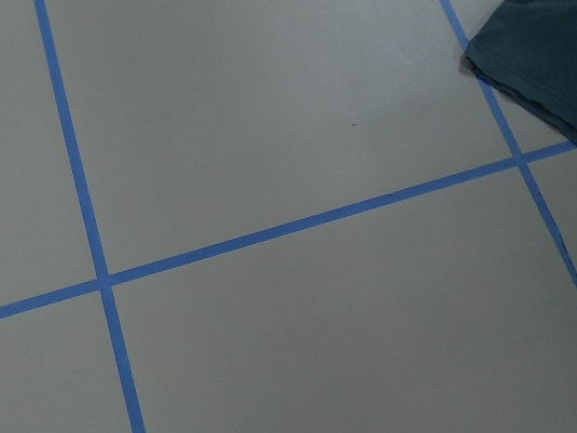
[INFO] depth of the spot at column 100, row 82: 19 inches.
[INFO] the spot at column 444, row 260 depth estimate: 18 inches.
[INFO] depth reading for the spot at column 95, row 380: 16 inches.
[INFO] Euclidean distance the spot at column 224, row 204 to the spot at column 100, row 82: 7 inches.
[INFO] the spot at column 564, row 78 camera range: 20 inches.
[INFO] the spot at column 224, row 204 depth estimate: 18 inches.
